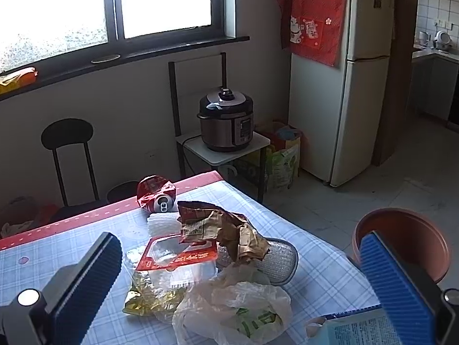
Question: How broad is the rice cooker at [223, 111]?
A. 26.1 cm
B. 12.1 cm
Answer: A.

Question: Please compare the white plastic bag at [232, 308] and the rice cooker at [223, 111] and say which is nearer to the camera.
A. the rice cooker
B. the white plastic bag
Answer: B.

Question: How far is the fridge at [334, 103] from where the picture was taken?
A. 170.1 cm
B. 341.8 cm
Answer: A.

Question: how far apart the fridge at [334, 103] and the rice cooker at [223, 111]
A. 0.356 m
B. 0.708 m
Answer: B.

